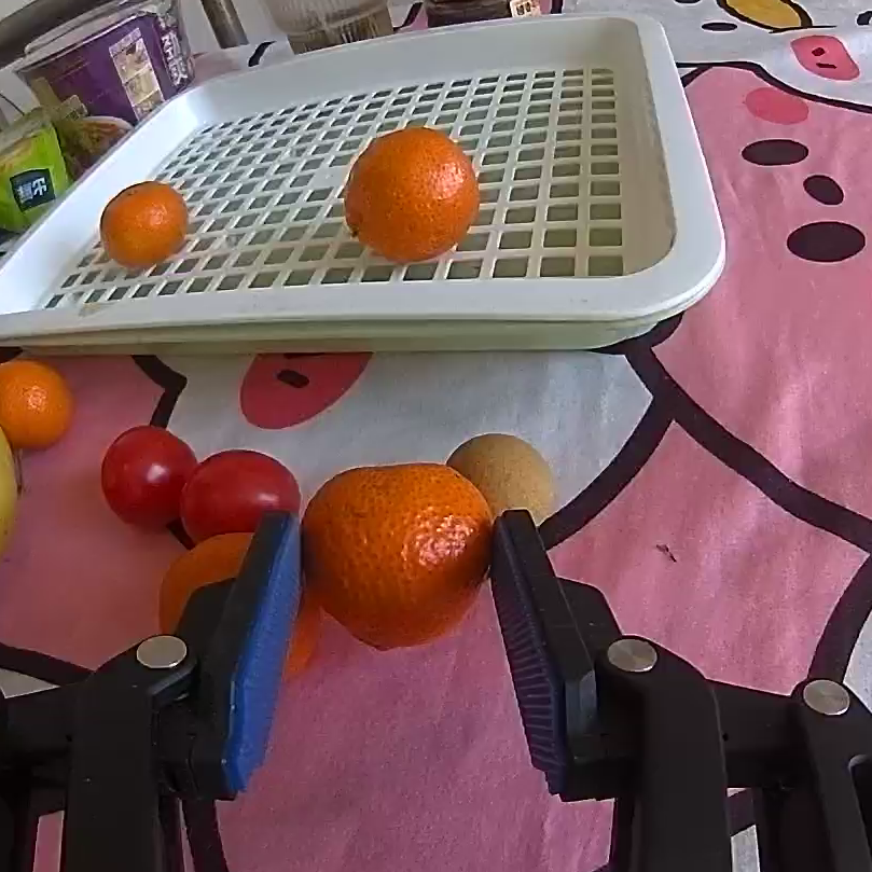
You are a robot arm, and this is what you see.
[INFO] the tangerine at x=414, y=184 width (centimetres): 4.4
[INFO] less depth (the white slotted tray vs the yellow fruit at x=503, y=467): yellow fruit
